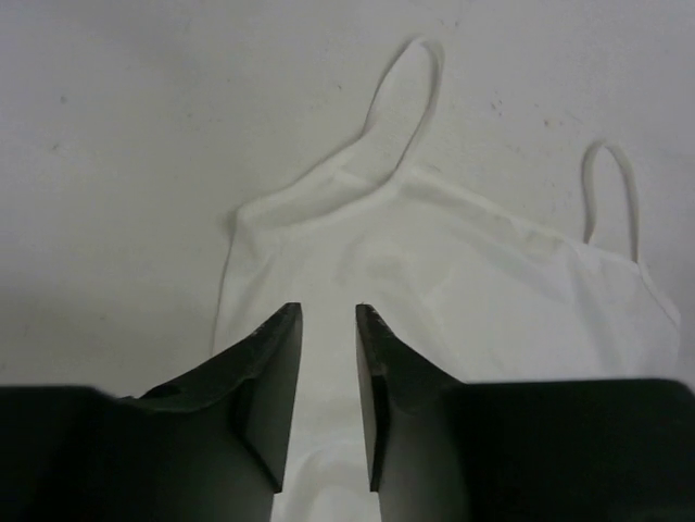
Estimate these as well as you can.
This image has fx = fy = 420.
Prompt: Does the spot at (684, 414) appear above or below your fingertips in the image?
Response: In the image, the spot at (684, 414) is below the fingertips.

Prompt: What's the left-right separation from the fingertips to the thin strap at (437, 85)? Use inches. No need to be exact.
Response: 3in right to line up with the thin strap at (437, 85).

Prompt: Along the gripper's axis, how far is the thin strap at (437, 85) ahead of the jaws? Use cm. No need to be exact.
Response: Looks like 18cm.

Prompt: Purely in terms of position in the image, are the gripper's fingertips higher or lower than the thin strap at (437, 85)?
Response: The gripper's fingertips are lower in the image.

